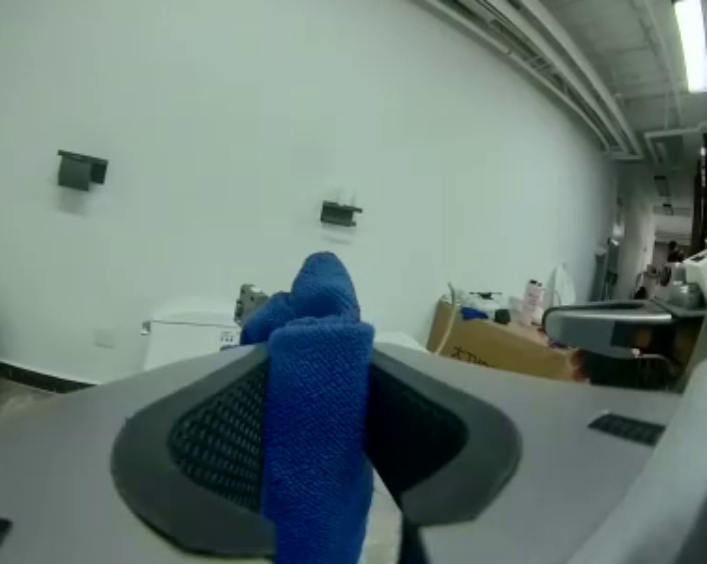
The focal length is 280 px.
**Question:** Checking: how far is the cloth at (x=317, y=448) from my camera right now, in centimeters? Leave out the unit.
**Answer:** 10.0

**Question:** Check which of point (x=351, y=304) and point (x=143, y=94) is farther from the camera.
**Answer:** point (x=143, y=94)

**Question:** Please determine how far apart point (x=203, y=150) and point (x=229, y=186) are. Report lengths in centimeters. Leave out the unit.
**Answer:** 17.5

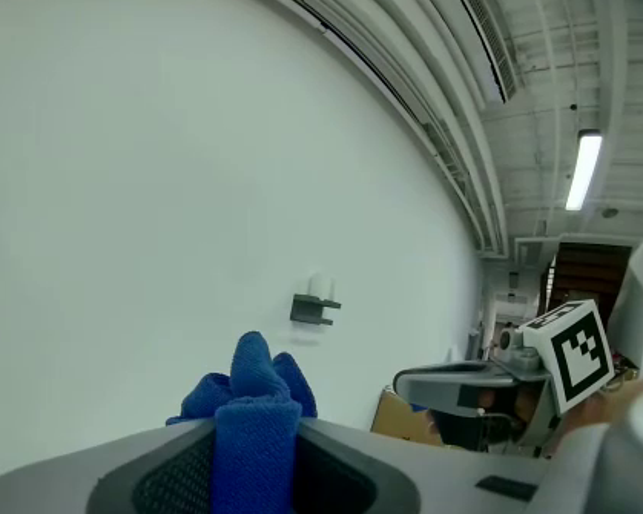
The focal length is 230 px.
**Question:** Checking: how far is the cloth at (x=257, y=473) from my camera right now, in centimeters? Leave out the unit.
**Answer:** 6.5

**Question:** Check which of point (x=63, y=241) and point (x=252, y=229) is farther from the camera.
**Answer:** point (x=252, y=229)

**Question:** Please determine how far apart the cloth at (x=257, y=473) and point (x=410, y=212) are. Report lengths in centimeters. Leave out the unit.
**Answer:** 161.5

